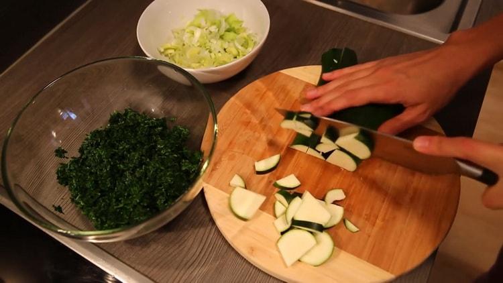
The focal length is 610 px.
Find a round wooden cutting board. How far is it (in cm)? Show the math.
Pixel: (367, 203)
Opposite edges: (218, 137), (433, 249)
Size in the image = sqrt((433 - 218)^2 + (249 - 137)^2) = 242 px
True size ≈ 28.0 cm
Depth = focal length * true size / size in the image = 610 * 28.0 / 242 = 70.6 cm
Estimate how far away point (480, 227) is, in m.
0.761
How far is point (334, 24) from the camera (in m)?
0.895
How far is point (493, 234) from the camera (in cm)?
76.5
